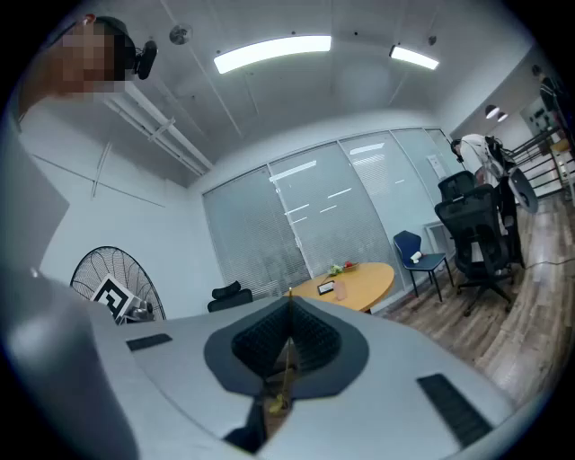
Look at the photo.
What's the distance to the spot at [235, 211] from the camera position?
1.77 m
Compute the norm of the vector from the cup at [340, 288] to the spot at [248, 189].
1.65 m
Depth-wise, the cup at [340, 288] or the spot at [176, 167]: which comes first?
The cup at [340, 288]
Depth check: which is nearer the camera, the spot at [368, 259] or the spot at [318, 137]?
The spot at [368, 259]
